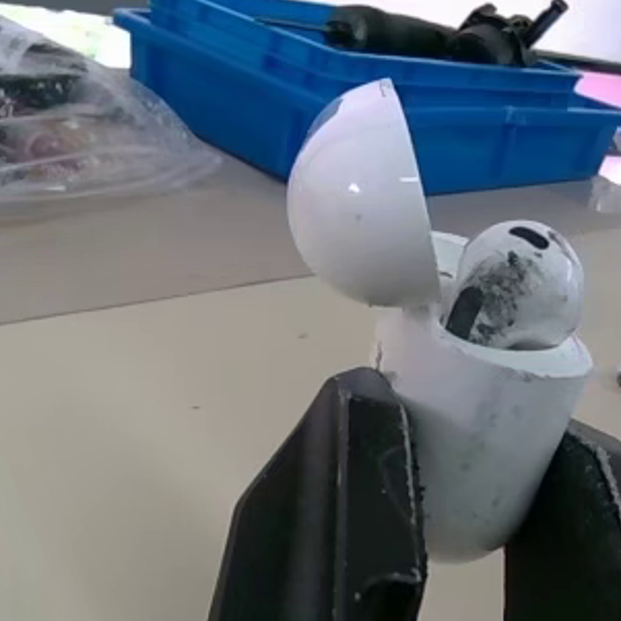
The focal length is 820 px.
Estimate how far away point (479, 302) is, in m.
0.079
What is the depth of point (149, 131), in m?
0.402
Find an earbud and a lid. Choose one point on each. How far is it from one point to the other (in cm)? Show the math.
Earbud: pixel (516, 300), depth ~ 7.9 cm
Lid: pixel (355, 203), depth ~ 7.3 cm
Gap in the image plane ~ 1.7 cm
Depth gap = 7.9 - 7.3 = 0.6 cm
Total distance = sqrt(gap in the image plane**2 + depth gap**2) = sqrt(1.7**2 + 0.6**2) = 1.8 cm
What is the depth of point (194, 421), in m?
0.257
